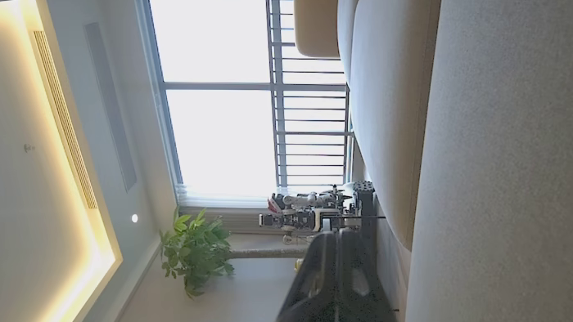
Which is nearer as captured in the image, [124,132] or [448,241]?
[448,241]

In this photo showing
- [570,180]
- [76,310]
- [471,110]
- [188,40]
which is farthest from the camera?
[188,40]

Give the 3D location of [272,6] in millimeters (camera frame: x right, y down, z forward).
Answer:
(-102, -1262, 3415)

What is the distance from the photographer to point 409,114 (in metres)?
0.650

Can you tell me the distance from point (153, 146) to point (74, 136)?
3.420ft

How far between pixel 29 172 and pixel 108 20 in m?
1.437

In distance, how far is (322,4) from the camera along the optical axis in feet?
8.127

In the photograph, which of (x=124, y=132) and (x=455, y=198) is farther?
(x=124, y=132)

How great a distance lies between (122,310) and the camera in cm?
354.7

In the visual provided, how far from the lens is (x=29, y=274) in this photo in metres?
2.613

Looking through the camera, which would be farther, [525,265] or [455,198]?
[455,198]

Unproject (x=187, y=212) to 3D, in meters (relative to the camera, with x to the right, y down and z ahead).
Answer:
(-1.011, 0.548, 4.351)

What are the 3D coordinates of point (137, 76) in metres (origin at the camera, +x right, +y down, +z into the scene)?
(-1.255, -0.715, 3.631)

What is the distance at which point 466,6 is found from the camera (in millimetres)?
281

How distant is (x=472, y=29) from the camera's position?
0.889 ft

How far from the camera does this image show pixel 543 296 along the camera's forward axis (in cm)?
18.8

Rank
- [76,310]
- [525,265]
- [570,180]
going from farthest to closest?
1. [76,310]
2. [525,265]
3. [570,180]

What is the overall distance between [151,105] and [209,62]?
630 millimetres

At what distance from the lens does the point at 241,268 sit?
151.84 inches

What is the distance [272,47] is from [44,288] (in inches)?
96.20

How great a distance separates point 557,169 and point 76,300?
3.370 metres

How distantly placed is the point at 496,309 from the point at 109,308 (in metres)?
3.696

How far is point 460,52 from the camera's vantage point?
0.296 metres
